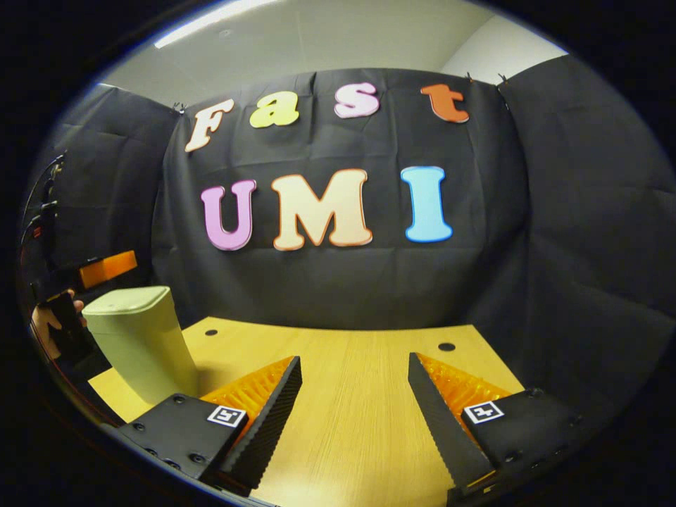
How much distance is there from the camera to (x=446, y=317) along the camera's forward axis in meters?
0.732

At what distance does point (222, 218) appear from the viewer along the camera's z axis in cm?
85.1

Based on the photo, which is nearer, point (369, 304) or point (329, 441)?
point (329, 441)

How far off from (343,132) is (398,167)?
268 millimetres

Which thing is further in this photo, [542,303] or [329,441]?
[542,303]

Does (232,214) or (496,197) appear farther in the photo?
(232,214)

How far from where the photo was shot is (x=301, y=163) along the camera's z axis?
2.625ft

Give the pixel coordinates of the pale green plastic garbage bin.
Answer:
(139,341)

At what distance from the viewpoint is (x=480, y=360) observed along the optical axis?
0.492m

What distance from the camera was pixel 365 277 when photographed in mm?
766

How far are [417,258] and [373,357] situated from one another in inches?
15.00

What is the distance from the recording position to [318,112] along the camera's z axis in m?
0.802

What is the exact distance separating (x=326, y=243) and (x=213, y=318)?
0.633 meters

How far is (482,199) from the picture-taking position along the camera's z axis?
2.195 ft

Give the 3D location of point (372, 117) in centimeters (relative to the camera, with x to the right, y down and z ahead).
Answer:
(12.9, -61.3, 76.7)

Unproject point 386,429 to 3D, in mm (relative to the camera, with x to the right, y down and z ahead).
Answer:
(87, 364, 301)

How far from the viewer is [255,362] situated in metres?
0.558

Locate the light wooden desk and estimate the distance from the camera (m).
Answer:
(355, 395), 0.420 m

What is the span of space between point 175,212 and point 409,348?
1.190m
